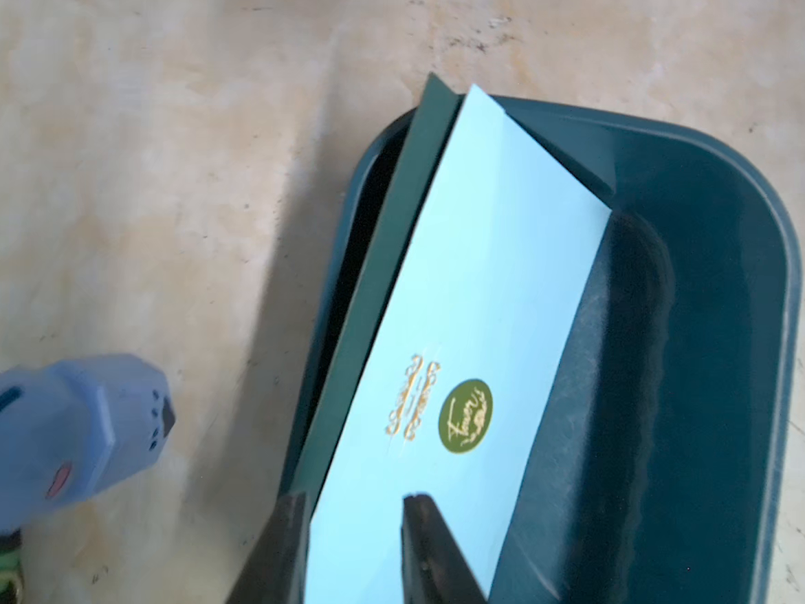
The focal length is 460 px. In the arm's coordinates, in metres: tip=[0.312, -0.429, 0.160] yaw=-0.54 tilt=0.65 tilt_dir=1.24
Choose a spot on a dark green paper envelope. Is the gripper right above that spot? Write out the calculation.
Dark green paper envelope: pixel (440, 103)
Where the gripper would land: (395, 441)
Error right in the image ≈ 0.019 m
Error up in the image ≈ 0.112 m
Image right, in the arm's axes = (cos(yaw), sin(yaw)) = (cos(-0.54), sin(-0.54)) = (0.858, -0.514)
Image up, in the arm's axes = (-sin(yaw), cos(yaw)) = (0.514, 0.858)
Move = error right × image right + error up × image up = 0.019 × (0.858, -0.514) + 0.112 × (0.514, 0.858) = (0.074, 0.086) m
New position = tip + move = (0.312, -0.429) + (0.074, 0.086) = (0.386, -0.343) m
Distance to move = √(0.074² + 0.086²) = 0.113 m
Lined up (within 0.02 m)? 0.113 ≥ 0.02, so no
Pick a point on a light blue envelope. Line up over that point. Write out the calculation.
Light blue envelope: pixel (509, 226)
Where the gripper would land: (395, 441)
Error right in the image ≈ 0.047 m
Error up in the image ≈ 0.076 m
Image right, in the arm's axes = (cos(yaw), sin(yaw)) = (cos(-0.54), sin(-0.54)) = (0.858, -0.514)
Image up, in the arm's axes = (-sin(yaw), cos(yaw)) = (0.514, 0.858)
Move = error right × image right + error up × image up = 0.047 × (0.858, -0.514) + 0.076 × (0.514, 0.858) = (0.079, 0.041) m
New position = tip + move = (0.312, -0.429) + (0.079, 0.041) = (0.391, -0.388) m
Distance to move = √(0.079² + 0.041²) = 0.089 m
Lined up to begin with (within 0.02 m)? 0.089 ≥ 0.02, so no
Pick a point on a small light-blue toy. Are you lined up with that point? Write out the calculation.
Small light-blue toy: pixel (41, 435)
Where the gripper would land: (395, 441)
Error right in the image ≈ -0.137 m
Error up in the image ≈ 0.001 m
Image right, in the arm's axes = (cos(yaw), sin(yaw)) = (cos(-0.54), sin(-0.54)) = (0.858, -0.514)
Image up, in the arm's axes = (-sin(yaw), cos(yaw)) = (0.514, 0.858)
Move = error right × image right + error up × image up = -0.137 × (0.858, -0.514) + 0.001 × (0.514, 0.858) = (-0.117, 0.071) m
New position = tip + move = (0.312, -0.429) + (-0.117, 0.071) = (0.195, -0.358) m
Distance to move = √((-0.117)² + 0.071²) = 0.137 m
Lined up (within 0.02 m)? 0.137 ≥ 0.02, so no
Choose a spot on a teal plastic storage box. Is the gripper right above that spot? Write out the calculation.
Teal plastic storage box: pixel (637, 553)
Where the gripper would land: (395, 441)
Error right in the image ≈ 0.103 m
Error up in the image ≈ -0.056 m
Image right, in the arm's axes = (cos(yaw), sin(yaw)) = (cos(-0.54), sin(-0.54)) = (0.858, -0.514)
Image up, in the arm's axes = (-sin(yaw), cos(yaw)) = (0.514, 0.858)
Move = error right × image right + error up × image up = 0.103 × (0.858, -0.514) + (-0.056) × (0.514, 0.858) = (0.060, -0.101) m
New position = tip + move = (0.312, -0.429) + (0.060, -0.101) = (0.372, -0.530) m
Distance to move = √(0.060² + (-0.101)²) = 0.117 m
Lined up (within 0.02 m)? 0.117 ≥ 0.02, so no
